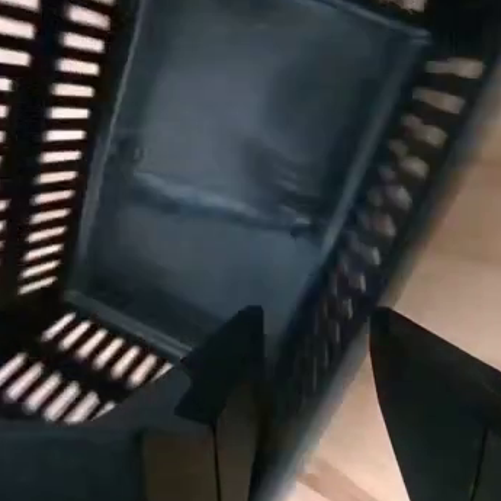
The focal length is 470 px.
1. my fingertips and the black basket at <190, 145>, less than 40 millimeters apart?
No
